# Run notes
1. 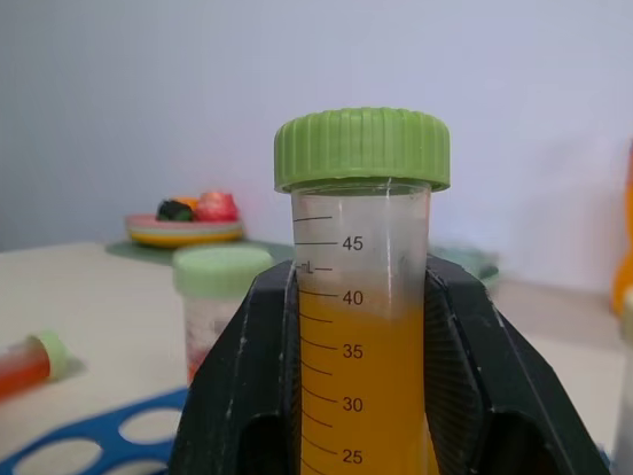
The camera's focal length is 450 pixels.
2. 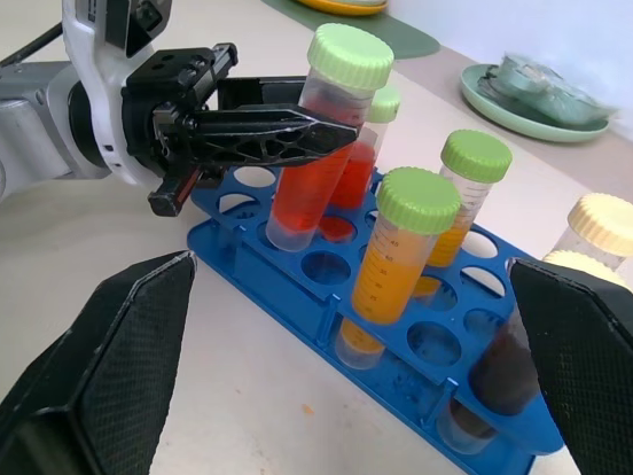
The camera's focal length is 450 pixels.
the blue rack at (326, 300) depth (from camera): 23.7 centimetres
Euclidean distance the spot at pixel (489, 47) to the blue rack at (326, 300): 62.7 centimetres
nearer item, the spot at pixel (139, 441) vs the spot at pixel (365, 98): The spot at pixel (139, 441)
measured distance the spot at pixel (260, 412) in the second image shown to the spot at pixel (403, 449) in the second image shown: 7.5 centimetres
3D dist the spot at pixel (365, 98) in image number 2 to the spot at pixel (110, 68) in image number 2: 11.2 centimetres
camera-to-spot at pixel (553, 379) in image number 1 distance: 6.2 centimetres
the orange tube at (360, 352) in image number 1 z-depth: 8.3 centimetres
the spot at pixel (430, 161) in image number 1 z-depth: 8.2 centimetres
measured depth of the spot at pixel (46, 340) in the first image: 30.3 centimetres
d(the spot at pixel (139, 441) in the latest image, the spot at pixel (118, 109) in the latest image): 17.2 centimetres
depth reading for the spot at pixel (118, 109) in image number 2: 20.3 centimetres
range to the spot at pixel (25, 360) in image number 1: 28.8 centimetres
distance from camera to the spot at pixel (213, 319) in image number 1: 16.0 centimetres
